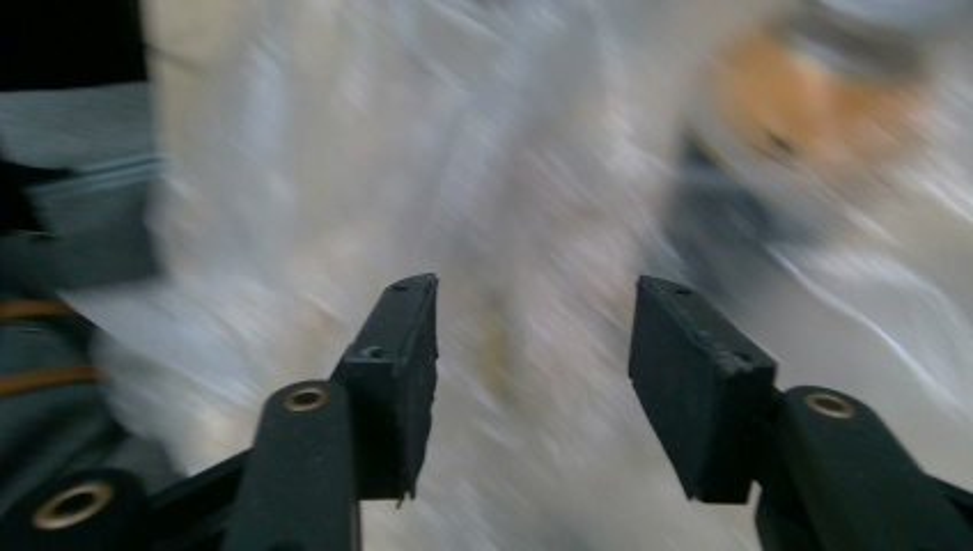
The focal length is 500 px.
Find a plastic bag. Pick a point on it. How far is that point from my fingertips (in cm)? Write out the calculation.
Where the fingertips would meet: at (525, 304), depth ≈ 11.2 cm
Plastic bag: at (363, 175), depth ≈ 28.7 cm
Forward = object depth − fingertip depth = 28.7 − 11.2 = 17.5 cm
Right of the fingertips ≈ -7.9 cm
Down from the fingertips ≈ -6.4 cm
Distance = √(forward² + right² + down²) = √(17.5² + (-7.9)² + (-6.4)²) = 20.2 cm
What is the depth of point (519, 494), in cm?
18.3
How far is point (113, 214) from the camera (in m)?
0.377
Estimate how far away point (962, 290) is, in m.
0.177
